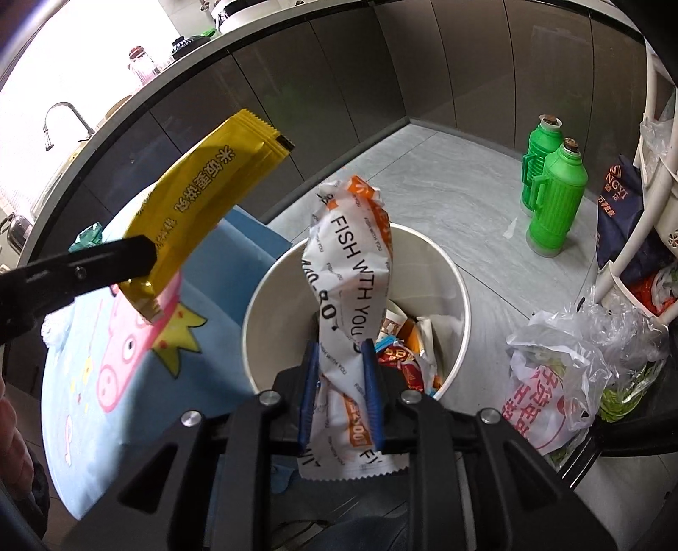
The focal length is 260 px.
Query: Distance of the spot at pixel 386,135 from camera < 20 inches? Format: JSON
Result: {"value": false}
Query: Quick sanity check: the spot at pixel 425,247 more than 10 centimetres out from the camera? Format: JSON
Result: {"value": true}
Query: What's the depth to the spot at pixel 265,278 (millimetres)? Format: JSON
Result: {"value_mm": 252}
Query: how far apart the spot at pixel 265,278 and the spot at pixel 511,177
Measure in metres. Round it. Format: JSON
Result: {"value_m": 1.01}
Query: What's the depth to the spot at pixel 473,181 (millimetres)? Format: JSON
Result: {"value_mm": 852}
